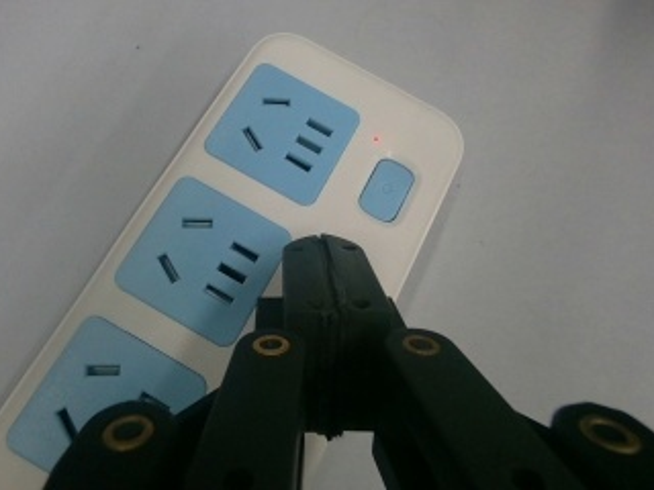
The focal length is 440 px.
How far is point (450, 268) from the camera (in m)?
0.146
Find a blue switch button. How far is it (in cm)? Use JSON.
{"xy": [387, 190], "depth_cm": 12.1}
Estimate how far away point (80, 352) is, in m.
0.104
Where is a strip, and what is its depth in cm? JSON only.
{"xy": [182, 184], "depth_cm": 11.6}
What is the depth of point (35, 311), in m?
0.132
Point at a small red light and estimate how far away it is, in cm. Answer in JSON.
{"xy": [377, 139], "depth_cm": 12.4}
